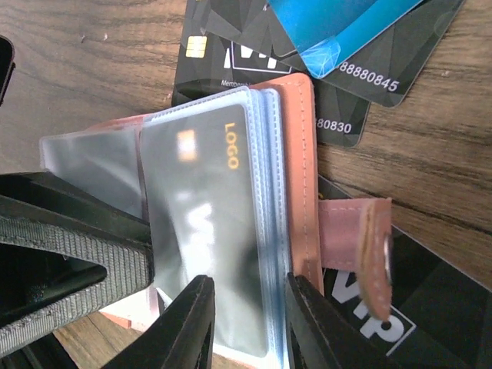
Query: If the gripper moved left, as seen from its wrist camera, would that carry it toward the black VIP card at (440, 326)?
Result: no
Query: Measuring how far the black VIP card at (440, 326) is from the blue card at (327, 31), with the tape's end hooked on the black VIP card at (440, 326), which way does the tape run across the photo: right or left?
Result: left
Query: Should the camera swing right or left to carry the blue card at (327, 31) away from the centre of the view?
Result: left
